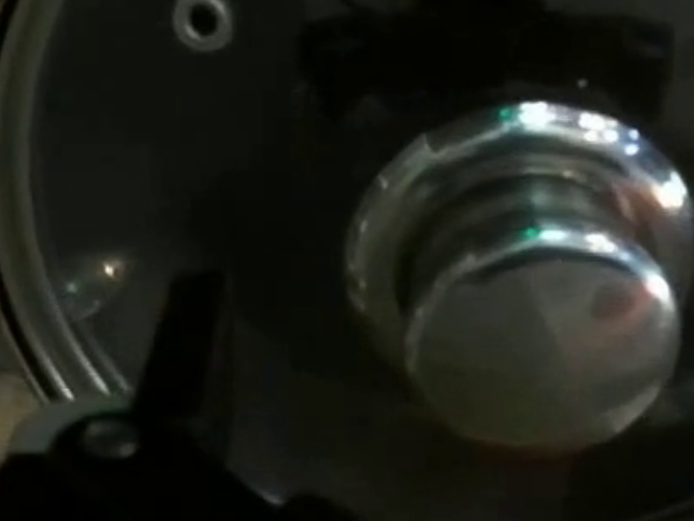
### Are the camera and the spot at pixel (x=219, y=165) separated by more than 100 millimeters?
yes

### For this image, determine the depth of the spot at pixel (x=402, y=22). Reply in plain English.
The spot at pixel (x=402, y=22) lies at roughly 213 millimeters from the camera.

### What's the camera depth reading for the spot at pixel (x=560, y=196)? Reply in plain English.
The distance between the lens and the spot at pixel (x=560, y=196) is 199 millimeters.

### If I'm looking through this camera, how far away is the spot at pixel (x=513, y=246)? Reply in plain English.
In camera coordinates, the spot at pixel (x=513, y=246) has a depth of 191 millimeters.

